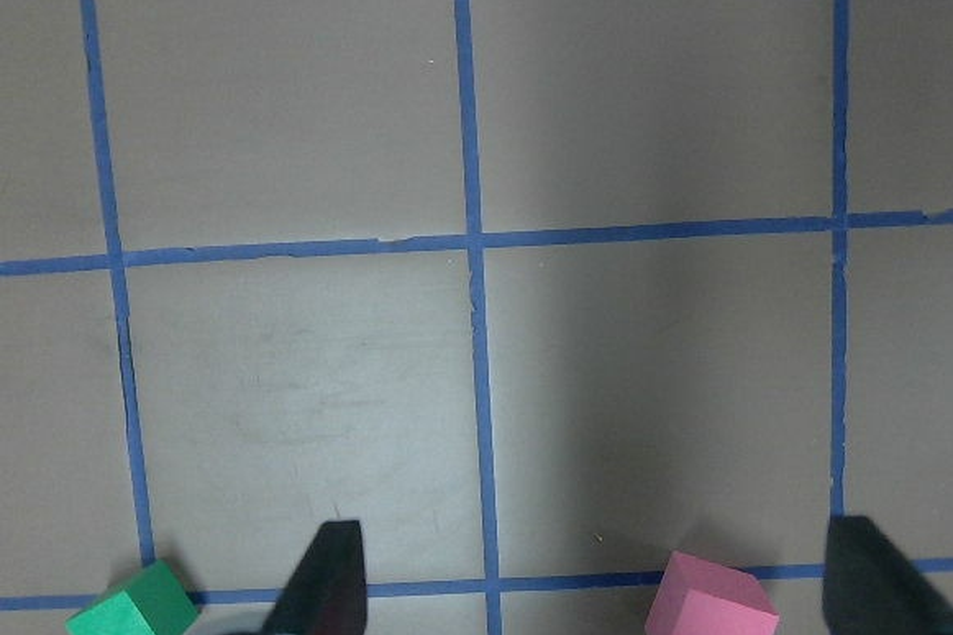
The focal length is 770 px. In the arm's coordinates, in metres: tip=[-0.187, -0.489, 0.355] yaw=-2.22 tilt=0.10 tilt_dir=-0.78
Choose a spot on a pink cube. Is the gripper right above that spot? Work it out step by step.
Pink cube: at (712, 621)
Going straight down, the gripper lands at: (560, 349)
Offset right in the picture ≈ 0.090 m
Offset up in the picture ≈ -0.163 m
Picture right, in the arm's axes = (cos(yaw), sin(yaw)) = (cos(-2.22), sin(-2.22)) = (-0.605, -0.797)
Picture up, in the arm's axes = (-sin(yaw), cos(yaw)) = (0.797, -0.605)
Move = offset right × picture right + offset up × picture up = 0.090 × (-0.605, -0.797) + (-0.163) × (0.797, -0.605) = (-0.184, 0.027) m
Target = tip + move = (-0.187, -0.489) + (-0.184, 0.027) = (-0.371, -0.462) m
Distance to move = √((-0.184)² + 0.027²) = 0.186 m
Lined up (within 0.02 m)? 0.186 ≥ 0.02, so no
